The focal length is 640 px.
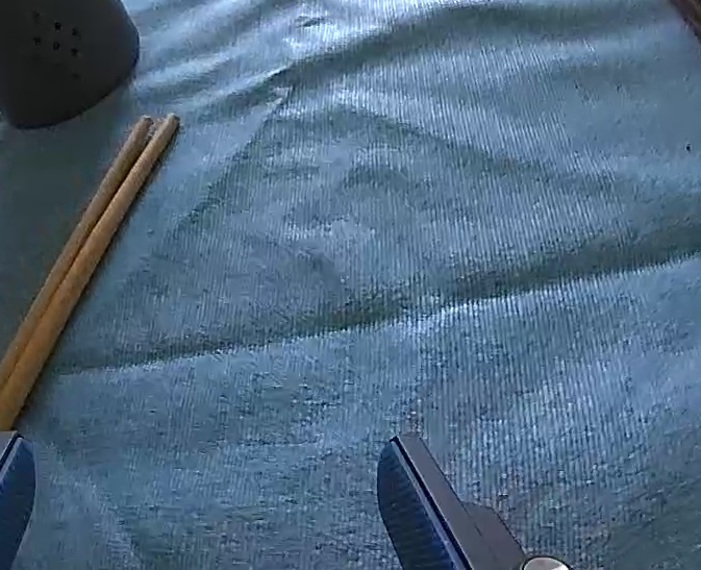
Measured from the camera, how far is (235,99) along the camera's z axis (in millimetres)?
227

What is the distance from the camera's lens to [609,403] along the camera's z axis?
0.137 m

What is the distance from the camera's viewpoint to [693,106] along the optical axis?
0.585 feet

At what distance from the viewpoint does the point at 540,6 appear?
0.715ft

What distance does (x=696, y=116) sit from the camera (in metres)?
0.176

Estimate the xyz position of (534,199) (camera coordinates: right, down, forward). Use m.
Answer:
(0.052, -0.023, 0.173)

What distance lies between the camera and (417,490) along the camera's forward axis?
0.336 feet

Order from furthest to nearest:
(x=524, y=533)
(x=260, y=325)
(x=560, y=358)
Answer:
(x=260, y=325)
(x=560, y=358)
(x=524, y=533)

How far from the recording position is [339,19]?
0.786 feet

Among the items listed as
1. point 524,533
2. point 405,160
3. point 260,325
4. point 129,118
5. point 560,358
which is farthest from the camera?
point 129,118

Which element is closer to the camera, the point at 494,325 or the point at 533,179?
the point at 494,325

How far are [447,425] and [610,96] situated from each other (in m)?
0.119

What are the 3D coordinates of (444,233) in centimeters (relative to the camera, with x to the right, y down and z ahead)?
(2.6, -1.4, 17.4)

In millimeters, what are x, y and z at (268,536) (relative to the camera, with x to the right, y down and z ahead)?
(-17, 57, 137)

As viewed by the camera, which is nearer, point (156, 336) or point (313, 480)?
point (313, 480)

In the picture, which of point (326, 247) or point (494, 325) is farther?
point (326, 247)

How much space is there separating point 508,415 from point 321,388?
0.152ft

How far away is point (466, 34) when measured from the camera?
217 mm

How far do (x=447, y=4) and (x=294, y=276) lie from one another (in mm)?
130

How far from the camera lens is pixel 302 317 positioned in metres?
0.169

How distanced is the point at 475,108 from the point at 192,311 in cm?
10.8

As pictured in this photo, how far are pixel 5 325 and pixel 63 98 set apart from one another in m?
0.106

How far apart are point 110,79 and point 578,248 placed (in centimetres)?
19.9
